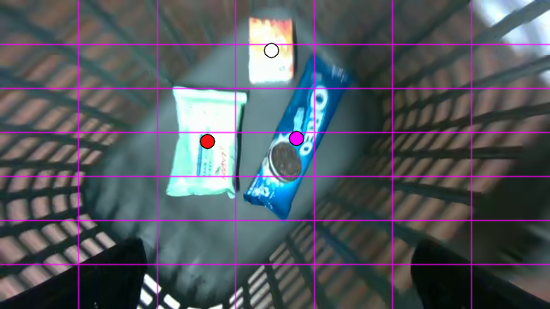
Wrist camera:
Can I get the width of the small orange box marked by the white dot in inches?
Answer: around 2.2 inches
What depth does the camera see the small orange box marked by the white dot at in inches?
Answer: around 13.9 inches
